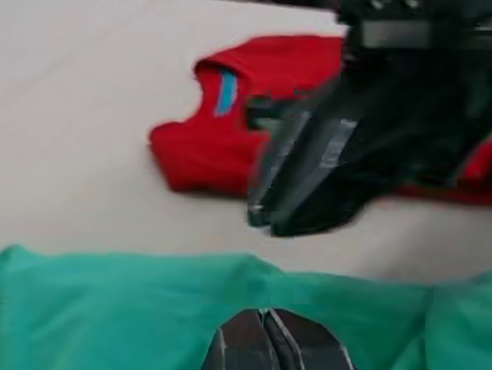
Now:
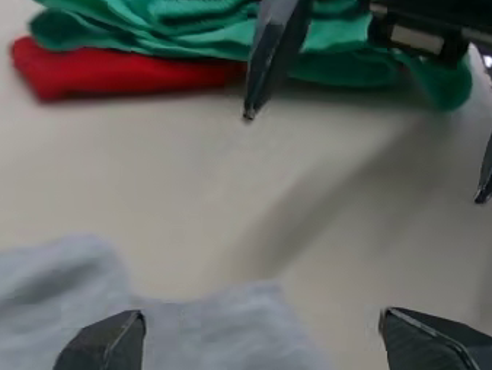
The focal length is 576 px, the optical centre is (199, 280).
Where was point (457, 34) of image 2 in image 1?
moved
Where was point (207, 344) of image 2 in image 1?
out of view
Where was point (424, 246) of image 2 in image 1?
out of view
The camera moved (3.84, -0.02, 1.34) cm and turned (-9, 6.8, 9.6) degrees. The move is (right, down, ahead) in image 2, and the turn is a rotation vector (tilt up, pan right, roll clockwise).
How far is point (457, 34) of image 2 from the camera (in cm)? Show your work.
Match in image 1: it moved, so can't triangulate
Depth ≈ 21.1 cm
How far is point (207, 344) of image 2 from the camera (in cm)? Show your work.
Match in image 1: out of view, so can't triangulate
Depth ≈ 18.4 cm
